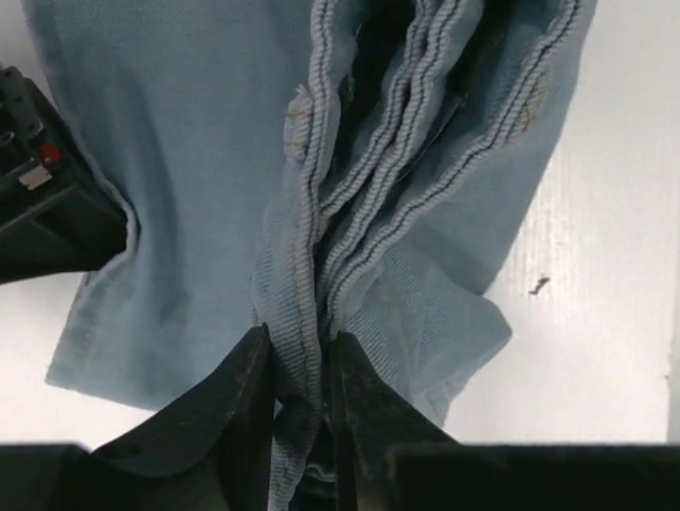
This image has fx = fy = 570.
the blue-grey skirt at (204, 139) observed depth	27 cm
point (498, 61) → the blue-grey skirt at (204, 139) length	16 cm
lens-to-point (639, 112) distance	27 cm
nearest to cam (point (414, 414)|point (498, 61))	Point (414, 414)
lens-to-point (501, 440) distance	32 cm
point (73, 310) camera range	28 cm
range to point (146, 259)	27 cm
